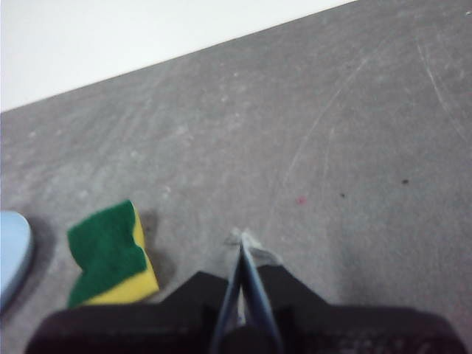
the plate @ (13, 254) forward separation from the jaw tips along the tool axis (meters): 0.193
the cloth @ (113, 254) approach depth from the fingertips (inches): 4.8
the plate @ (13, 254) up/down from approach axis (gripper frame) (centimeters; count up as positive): -14.0
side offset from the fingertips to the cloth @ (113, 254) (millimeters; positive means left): 107
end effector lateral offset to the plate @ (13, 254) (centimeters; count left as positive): 24.9
